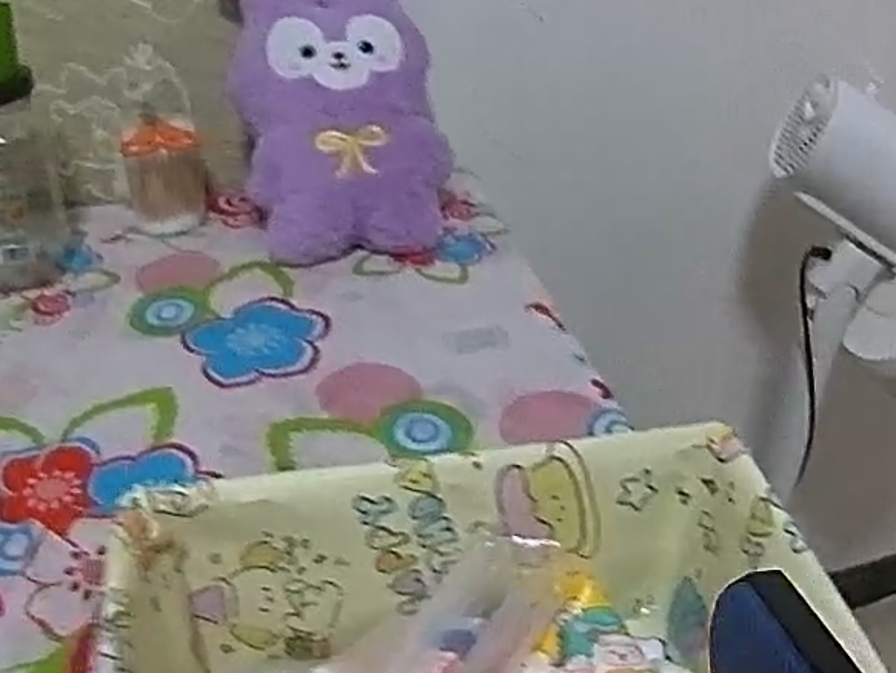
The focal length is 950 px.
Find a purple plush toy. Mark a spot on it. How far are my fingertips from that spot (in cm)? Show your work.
Where the fingertips would meet: pixel (338, 575), depth ≈ 12.9 cm
Purple plush toy: pixel (325, 80), depth ≈ 60.7 cm
Ahead = object depth - fingertip depth = 60.7 - 12.9 = 47.8 cm
Right of the fingertips ≈ -0.4 cm
Down from the fingertips ≈ -18.8 cm
Distance = sqrt(ahead^2 + right^2 + down^2) = sqrt(47.8^2 + (-0.4)^2 + (-18.8)^2) = 51.4 cm
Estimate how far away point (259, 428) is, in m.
0.468
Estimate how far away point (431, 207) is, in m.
0.626
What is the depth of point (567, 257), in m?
0.821
